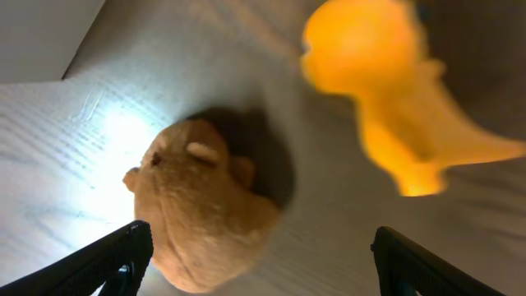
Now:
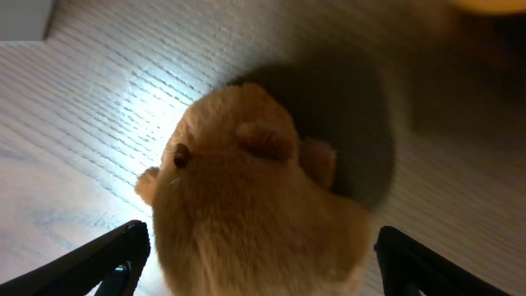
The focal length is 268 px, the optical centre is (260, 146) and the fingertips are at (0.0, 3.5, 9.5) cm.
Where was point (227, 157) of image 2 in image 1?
[180, 161]
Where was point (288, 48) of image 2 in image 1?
[230, 98]
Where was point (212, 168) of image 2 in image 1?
[172, 168]
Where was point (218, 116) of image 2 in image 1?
[177, 137]
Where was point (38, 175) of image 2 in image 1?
[37, 175]
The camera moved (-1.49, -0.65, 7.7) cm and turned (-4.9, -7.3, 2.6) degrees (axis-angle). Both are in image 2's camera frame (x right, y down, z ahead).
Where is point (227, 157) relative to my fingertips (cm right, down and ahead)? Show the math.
Match in image 1: (180, 161)
Lens distortion: small
Without the rotation = (180, 161) rotated by (4.9, 7.3, -2.6) degrees = (216, 141)
Disparity in y = 141 - 157 = -16 px
Pixels from centre = 141 - 146 = -5 px
Depth = (focal length · move down - pixels from centre · move ahead) / disparity = (268 · (-0.65) - (-5) · 7.7) / (-16) = (-174.2 - (-38.5)) / (-16) = -135.7 / (-16) = 8.5 cm
Right of the camera = (x - centre x) · depth / focal length = (227 - 260) · 8.5 / 268 = -1.0 cm
Down from the camera = (y - centre y) · depth / focal length = (157 - 146) · 8.5 / 268 = 0.3 cm
Offset = (right, down, depth) - fingertips = (-1.0, 0.3, 8.5) - (0.0, 3.5, 9.5) = (-1.0, -3.2, -1.0) cm
Between the fingers? no
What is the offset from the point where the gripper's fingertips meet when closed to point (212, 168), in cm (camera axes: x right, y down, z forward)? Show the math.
Match in image 1: (172, 168)
Lens distortion: small
Without the rotation = (172, 168) rotated by (4.9, 7.3, -2.6) degrees = (209, 148)
Disparity in y = 148 - 168 = -20 px
Pixels from centre = 148 - 146 = 2 px
Depth = (focal length · move down - pixels from centre · move ahead) / disparity = (268 · (-0.65) - 2 · 7.7) / (-20) = (-174.2 - 15.4) / (-20) = -189.6 / (-20) = 9.5 cm
Right of the camera = (x - centre x) · depth / focal length = (212 - 260) · 9.5 / 268 = -1.7 cm
Down from the camera = (y - centre y) · depth / focal length = (168 - 146) · 9.5 / 268 = 0.8 cm
Offset = (right, down, depth) - fingertips = (-1.7, 0.8, 9.5) - (0.0, 3.5, 9.5) = (-1.7, -2.7, 0.0) cm
Between the fingers? no
